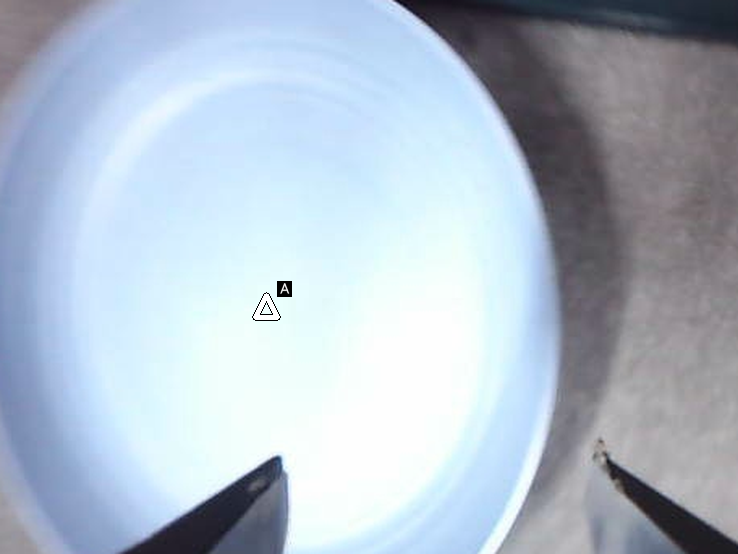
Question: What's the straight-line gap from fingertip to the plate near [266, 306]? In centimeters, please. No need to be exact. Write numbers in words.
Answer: thirteen centimetres

